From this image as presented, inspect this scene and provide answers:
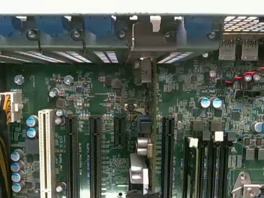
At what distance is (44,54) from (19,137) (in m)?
0.112

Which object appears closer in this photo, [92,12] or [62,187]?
[92,12]

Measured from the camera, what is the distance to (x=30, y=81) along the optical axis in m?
0.239

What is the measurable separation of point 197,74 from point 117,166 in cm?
10.4

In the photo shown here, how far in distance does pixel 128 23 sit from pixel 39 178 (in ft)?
0.565

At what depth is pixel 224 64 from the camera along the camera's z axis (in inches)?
9.47

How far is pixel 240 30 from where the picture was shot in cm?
20.0

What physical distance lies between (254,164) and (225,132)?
3.9 centimetres

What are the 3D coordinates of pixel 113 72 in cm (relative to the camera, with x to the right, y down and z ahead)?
(-1.6, -2.2, 24.0)

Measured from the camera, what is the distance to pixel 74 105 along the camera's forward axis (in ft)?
0.790

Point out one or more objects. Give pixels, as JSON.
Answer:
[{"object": "gpu", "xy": [154, 119]}]

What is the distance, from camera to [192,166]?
0.224 metres

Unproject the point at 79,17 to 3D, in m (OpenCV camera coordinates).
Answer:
(-0.023, -0.036, 0.126)

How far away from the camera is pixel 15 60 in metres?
0.206

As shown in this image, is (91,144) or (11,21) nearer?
(11,21)

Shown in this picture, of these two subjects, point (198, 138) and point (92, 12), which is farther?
point (198, 138)

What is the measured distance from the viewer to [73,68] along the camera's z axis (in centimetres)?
23.9

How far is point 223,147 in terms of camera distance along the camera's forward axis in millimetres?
238
